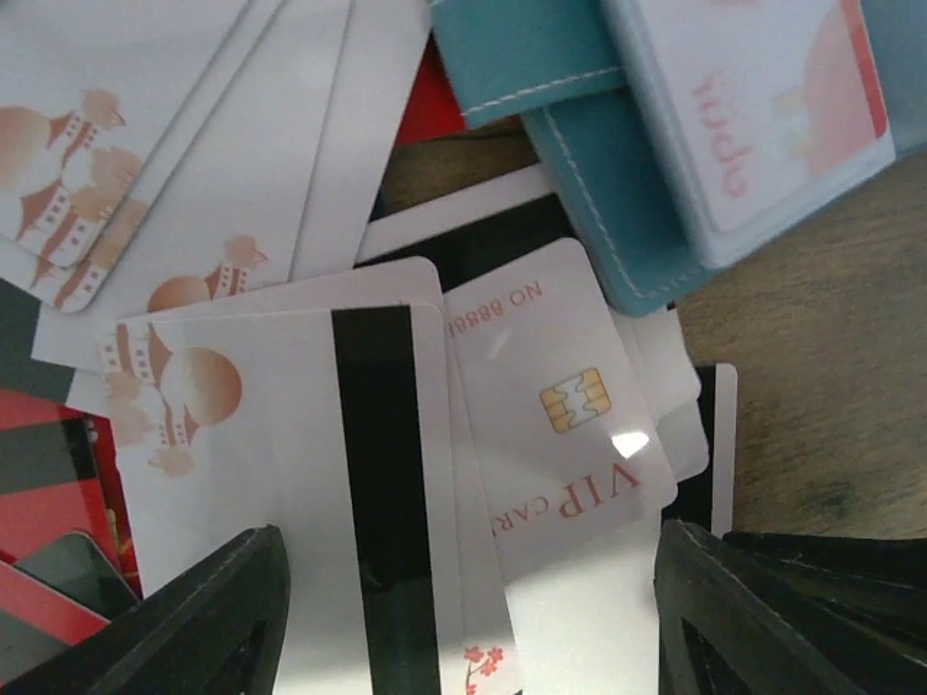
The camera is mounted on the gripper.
Query: Would pushing the white card located at (220, 232) to the left, as seen from the camera, move it toward the pale VIP card located at (574, 466)?
a. yes
b. no
Result: b
Query: With the photo rotated by two full turns, is the white card located at (220, 232) to the right or left of the pale VIP card located at (574, 466)?
a. left
b. right
Result: a
